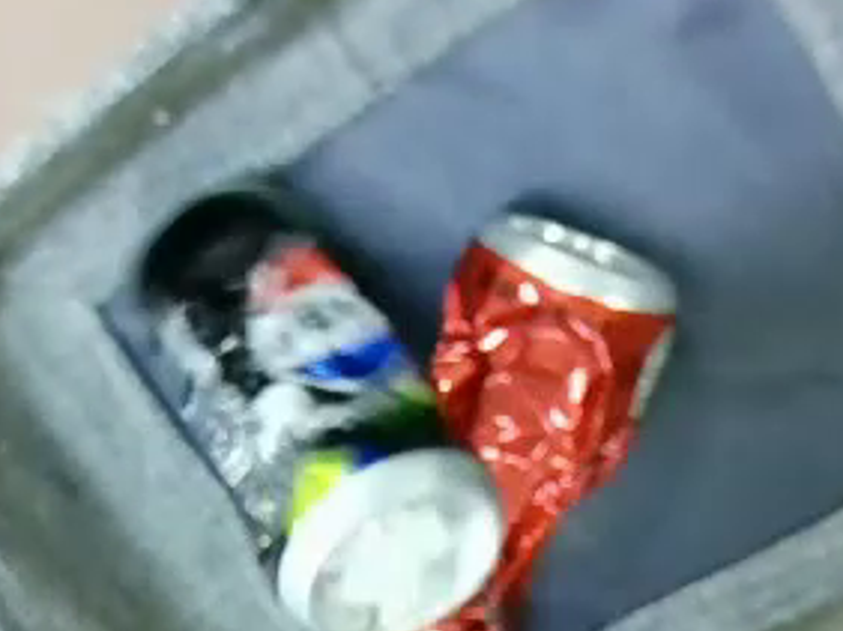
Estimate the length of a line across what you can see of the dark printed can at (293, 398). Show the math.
True size ≈ 12.2 cm
Endpoints: (177, 220), (437, 618)
Apparent size = √((437 − 177)² + (618 − 220)²) = 475 px
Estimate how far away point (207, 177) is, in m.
0.288
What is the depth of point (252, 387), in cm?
25.8
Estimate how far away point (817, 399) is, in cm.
27.8
